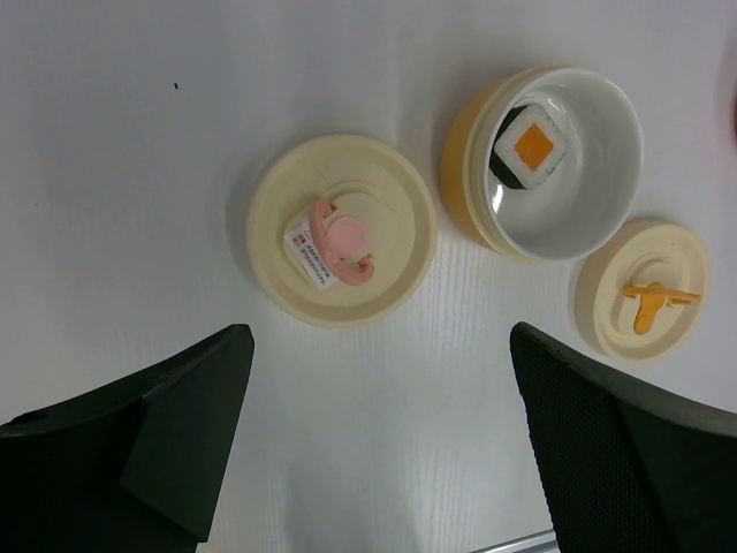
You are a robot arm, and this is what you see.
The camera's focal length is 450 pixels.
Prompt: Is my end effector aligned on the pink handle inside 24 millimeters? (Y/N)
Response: N

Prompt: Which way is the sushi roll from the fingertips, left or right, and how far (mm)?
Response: Approximately 91 millimeters right.

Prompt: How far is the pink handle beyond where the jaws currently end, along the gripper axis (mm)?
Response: That'd be 106 millimeters.

